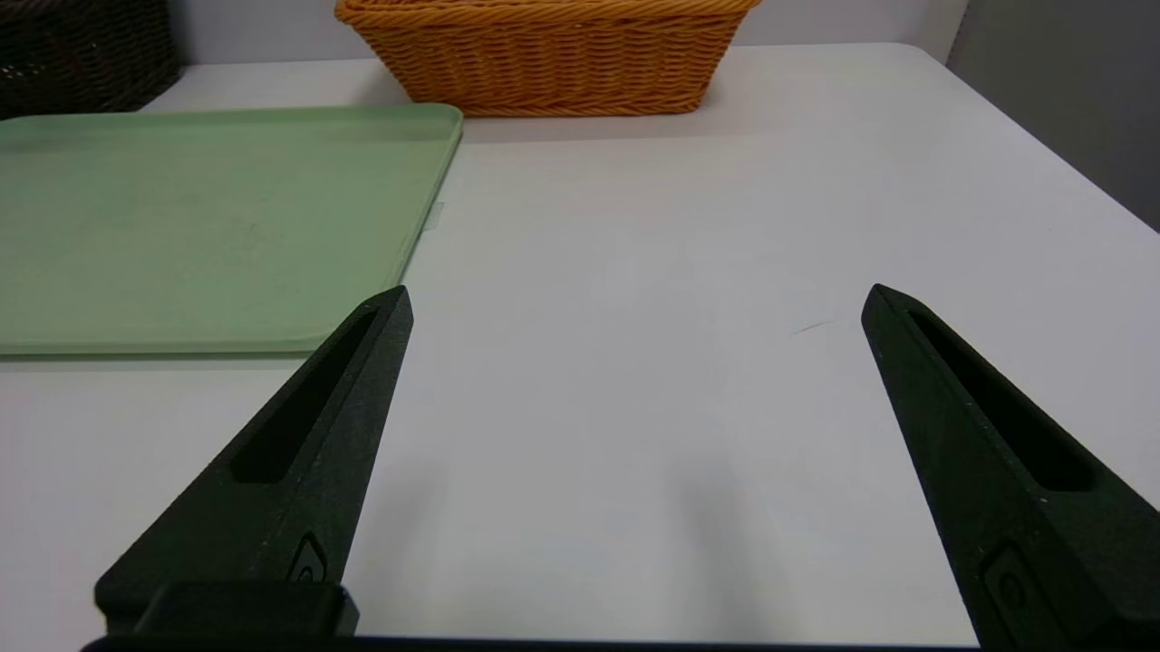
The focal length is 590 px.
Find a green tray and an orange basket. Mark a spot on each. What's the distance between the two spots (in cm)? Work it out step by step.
Green tray: at (207, 229), depth ≈ 34.4 cm
Orange basket: at (501, 57), depth ≈ 41.2 cm
Offset across the image ≈ 21.1 cm
Depth offset = 41.2 - 34.4 = 6.8 cm
Total distance = sqrt(offset across the image^2 + depth offset^2) = sqrt(21.1^2 + 6.8^2) = 22.2 cm
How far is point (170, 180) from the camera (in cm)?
39.0
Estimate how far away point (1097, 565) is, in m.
0.06
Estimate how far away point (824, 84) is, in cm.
48.0
